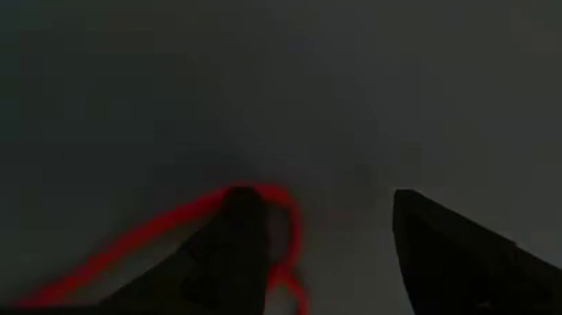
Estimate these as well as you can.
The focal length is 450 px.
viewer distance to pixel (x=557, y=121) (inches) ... 4.7
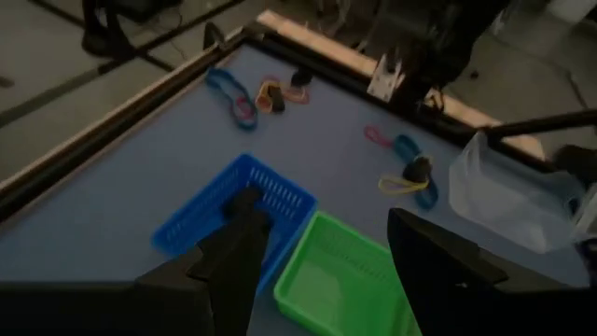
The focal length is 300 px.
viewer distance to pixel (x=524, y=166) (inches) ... 22.6
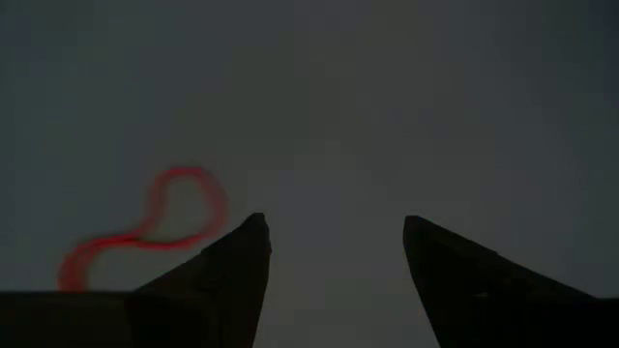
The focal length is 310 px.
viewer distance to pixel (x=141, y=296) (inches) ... 1.5
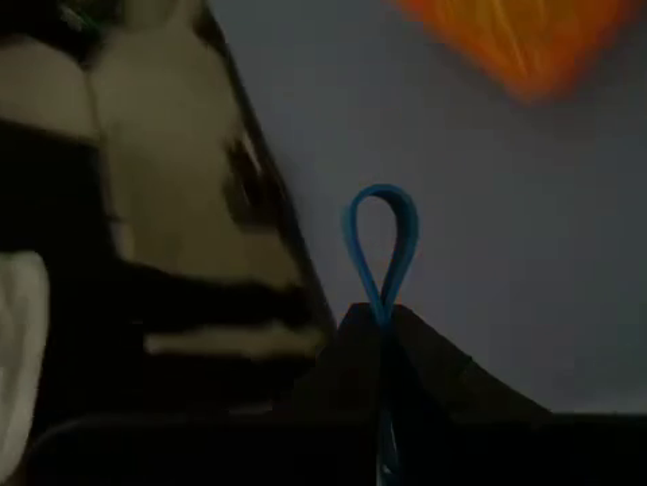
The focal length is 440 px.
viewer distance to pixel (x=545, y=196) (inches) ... 10.3
